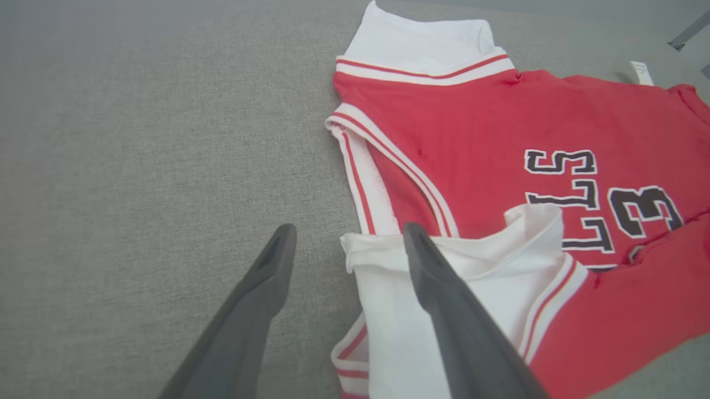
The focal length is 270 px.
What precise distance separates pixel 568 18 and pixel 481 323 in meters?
0.512

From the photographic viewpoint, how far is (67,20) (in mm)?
214

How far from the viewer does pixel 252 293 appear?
0.070m

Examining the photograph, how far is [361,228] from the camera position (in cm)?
15.9

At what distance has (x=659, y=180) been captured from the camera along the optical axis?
22.2 centimetres

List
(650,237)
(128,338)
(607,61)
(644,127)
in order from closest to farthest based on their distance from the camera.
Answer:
(128,338) < (650,237) < (644,127) < (607,61)

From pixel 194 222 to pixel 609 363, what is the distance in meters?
0.248

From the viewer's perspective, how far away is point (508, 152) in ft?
0.667

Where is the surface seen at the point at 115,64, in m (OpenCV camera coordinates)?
(-0.175, -0.094, 0.192)

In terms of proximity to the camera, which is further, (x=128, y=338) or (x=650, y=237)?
(x=650, y=237)

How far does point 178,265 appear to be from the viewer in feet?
0.451

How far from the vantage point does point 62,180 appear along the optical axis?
14.6cm

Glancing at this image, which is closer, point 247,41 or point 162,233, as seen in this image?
point 162,233

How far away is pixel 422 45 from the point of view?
0.801 feet

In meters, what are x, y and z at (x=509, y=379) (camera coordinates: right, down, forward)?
(0.031, 0.037, 0.053)

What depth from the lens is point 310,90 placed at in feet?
0.671

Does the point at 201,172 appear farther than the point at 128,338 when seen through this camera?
Yes

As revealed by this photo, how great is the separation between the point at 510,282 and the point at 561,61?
0.917 ft

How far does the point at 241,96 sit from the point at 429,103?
0.449 feet

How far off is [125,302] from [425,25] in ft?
1.013

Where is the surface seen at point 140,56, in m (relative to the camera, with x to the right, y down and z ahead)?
(-0.161, -0.102, 0.199)

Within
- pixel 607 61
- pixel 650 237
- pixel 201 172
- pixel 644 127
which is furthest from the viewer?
pixel 607 61

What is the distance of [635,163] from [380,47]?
0.788ft
